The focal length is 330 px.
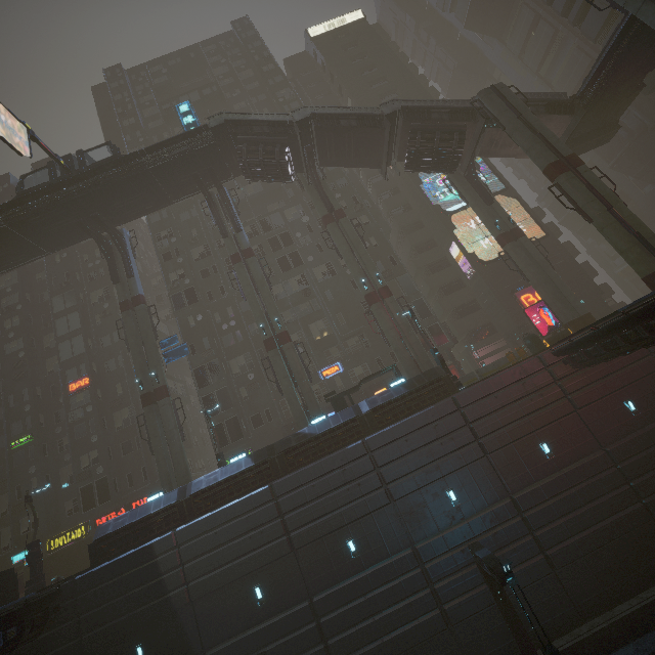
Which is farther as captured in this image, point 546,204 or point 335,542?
point 546,204

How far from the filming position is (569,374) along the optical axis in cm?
1975

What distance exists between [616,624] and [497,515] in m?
5.97

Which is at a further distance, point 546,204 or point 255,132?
point 546,204

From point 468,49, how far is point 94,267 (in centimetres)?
7549

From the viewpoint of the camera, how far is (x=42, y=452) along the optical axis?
3117cm

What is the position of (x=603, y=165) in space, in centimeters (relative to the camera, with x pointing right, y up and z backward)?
(4108, 2416, -4878)

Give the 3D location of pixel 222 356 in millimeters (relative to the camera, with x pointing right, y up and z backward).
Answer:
(-10811, -3006, -33750)

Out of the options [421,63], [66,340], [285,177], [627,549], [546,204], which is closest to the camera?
[627,549]

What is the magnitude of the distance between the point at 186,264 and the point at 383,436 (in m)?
28.8

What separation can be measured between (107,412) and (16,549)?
487 inches

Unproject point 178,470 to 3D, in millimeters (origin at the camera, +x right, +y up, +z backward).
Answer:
(-10884, -10435, -23938)

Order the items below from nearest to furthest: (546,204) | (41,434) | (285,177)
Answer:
(285,177) < (41,434) < (546,204)

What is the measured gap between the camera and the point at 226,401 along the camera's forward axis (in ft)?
102

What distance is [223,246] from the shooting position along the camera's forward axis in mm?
38875

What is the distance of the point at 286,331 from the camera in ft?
88.4

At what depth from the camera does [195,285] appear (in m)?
35.9

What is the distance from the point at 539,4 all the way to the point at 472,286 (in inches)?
1818

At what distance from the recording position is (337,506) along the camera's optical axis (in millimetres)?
18391

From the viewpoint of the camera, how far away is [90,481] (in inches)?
1159

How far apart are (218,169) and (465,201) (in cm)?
2277

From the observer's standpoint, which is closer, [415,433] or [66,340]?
[415,433]

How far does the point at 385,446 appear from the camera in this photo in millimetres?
19422
